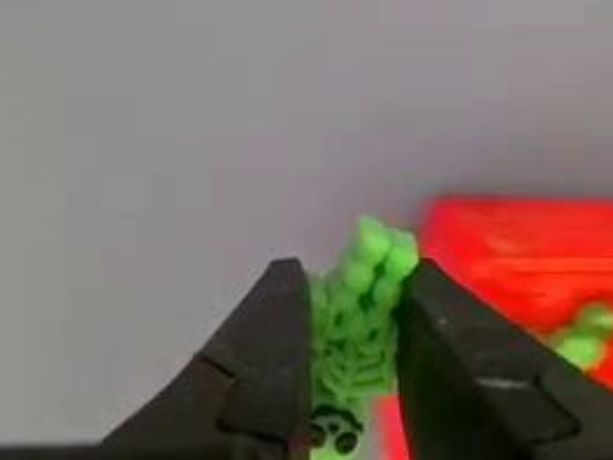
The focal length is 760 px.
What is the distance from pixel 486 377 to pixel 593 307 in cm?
22.1

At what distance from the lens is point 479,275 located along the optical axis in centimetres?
19.3

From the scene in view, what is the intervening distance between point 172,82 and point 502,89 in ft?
0.328

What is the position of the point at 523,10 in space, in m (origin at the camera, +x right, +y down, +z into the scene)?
(0.063, -0.064, 0.217)

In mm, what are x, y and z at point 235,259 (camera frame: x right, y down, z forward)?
(-23, 9, 241)

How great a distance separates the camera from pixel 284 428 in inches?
2.47

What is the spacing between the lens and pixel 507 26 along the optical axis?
219 mm

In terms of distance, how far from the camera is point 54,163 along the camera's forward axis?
21.2 centimetres

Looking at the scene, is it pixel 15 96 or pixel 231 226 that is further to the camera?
pixel 231 226

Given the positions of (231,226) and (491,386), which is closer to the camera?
(491,386)

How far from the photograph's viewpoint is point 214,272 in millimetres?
241

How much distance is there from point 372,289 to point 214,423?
0.130 ft

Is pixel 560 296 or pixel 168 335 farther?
pixel 560 296

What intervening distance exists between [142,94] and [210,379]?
15.0 centimetres

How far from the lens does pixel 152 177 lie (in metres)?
0.220

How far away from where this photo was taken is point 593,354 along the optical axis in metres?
0.281

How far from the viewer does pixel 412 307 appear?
9.3 centimetres

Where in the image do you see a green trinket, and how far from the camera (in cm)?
[361,321], 9.7 cm
